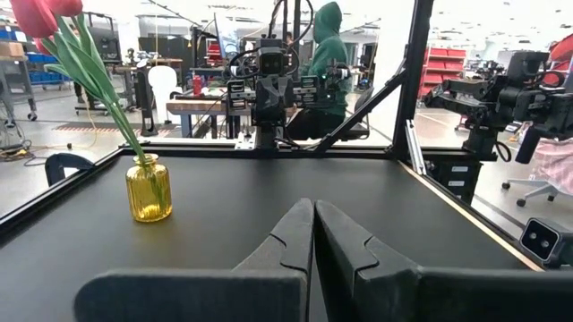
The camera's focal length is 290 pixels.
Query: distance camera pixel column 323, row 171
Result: 689 mm
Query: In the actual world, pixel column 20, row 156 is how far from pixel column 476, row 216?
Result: 4445 mm
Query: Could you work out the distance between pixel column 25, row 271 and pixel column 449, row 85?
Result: 976 mm
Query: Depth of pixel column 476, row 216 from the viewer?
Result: 502 mm
